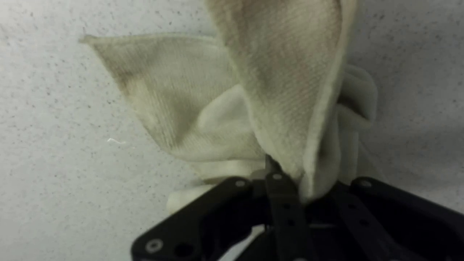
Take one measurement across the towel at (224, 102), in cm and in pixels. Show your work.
Real size ≈ 16.3 cm
Edges: (133, 109), (376, 92)
Size in the image = √((376 - 133)² + (109 - 92)²) = 244 px
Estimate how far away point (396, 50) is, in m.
0.163
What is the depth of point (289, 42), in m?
0.137
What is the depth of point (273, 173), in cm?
13.0
